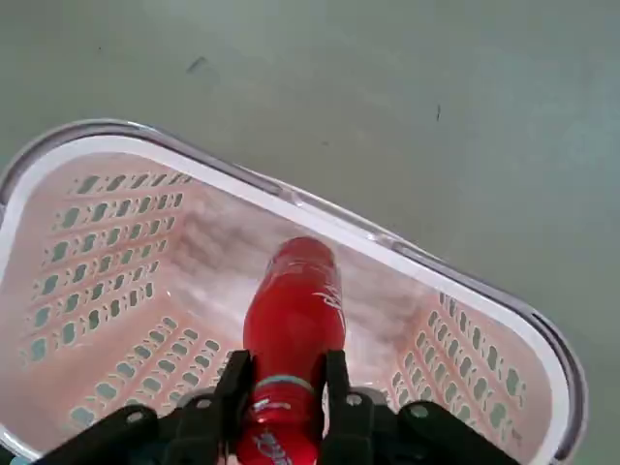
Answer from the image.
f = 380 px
Which is the more distant of pixel [207, 88] and the red bottle? pixel [207, 88]
Does pixel [379, 59] sit beyond the 20 centimeters mark from the camera? yep
